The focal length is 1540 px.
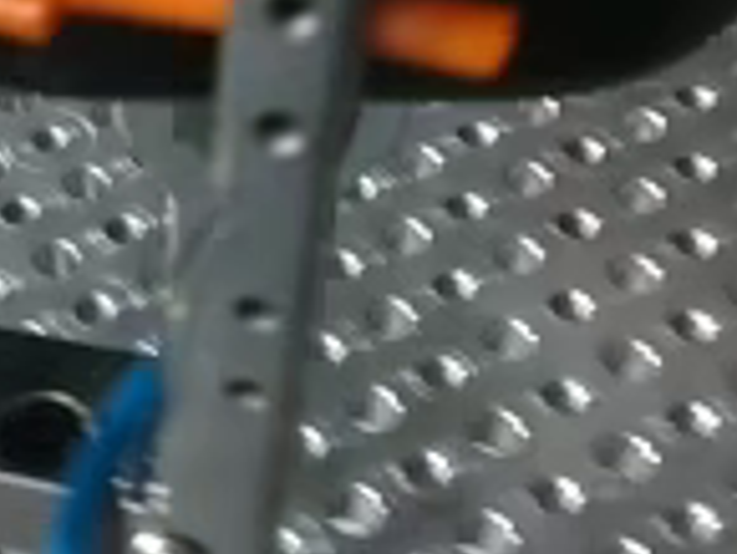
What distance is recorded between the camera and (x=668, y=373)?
0.888ft

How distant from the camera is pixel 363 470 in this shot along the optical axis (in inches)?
9.92

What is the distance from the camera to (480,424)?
262mm

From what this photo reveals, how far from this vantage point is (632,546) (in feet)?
0.815

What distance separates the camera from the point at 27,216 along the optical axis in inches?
11.19

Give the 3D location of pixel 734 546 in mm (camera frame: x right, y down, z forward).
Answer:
(55, 41, 249)

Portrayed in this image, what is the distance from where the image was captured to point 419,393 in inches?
10.35

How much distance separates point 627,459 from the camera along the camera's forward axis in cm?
26.2

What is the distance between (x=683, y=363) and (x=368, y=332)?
5.2cm

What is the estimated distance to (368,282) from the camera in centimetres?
27.8

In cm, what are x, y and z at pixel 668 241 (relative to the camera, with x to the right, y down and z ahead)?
(5.3, -0.7, 29.2)

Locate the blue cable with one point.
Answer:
(83, 541)

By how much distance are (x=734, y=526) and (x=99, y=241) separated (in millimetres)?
116
